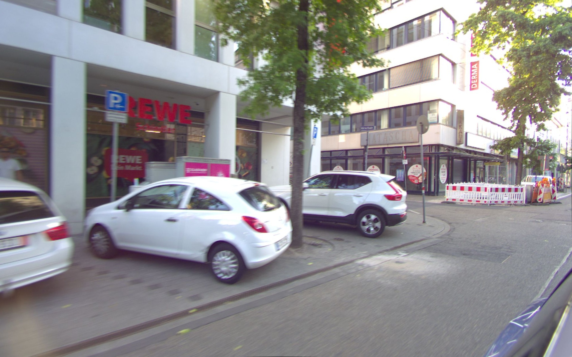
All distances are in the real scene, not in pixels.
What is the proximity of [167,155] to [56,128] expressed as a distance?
521cm

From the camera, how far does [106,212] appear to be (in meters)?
5.15

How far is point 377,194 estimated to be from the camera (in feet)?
24.8

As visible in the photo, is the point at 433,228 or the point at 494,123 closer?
the point at 433,228

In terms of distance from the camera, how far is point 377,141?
2405 cm

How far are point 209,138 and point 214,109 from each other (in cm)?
90

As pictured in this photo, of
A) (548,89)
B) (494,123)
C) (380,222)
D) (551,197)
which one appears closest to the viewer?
(380,222)

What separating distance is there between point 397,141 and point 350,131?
4703 millimetres

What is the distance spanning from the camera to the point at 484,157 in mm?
24672

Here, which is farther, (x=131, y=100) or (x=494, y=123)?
(x=494, y=123)

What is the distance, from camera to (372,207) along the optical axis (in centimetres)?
778

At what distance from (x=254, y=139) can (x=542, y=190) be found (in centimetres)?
1725

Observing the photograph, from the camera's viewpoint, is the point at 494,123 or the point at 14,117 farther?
the point at 494,123

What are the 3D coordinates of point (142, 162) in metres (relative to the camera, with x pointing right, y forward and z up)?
(-5.22, 11.02, 0.46)

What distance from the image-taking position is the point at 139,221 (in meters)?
4.84

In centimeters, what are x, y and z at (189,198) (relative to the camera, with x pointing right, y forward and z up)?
(-147, 469, -36)

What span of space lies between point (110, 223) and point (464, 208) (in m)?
14.2

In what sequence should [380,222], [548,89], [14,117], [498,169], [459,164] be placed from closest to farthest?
[380,222] < [14,117] < [548,89] < [459,164] < [498,169]

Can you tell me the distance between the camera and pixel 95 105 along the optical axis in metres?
7.39

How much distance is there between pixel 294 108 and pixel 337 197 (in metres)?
2.74

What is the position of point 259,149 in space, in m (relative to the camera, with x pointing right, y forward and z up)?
(-1.10, 14.47, 1.20)

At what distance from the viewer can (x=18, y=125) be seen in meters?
8.74

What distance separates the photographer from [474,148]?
2552 cm
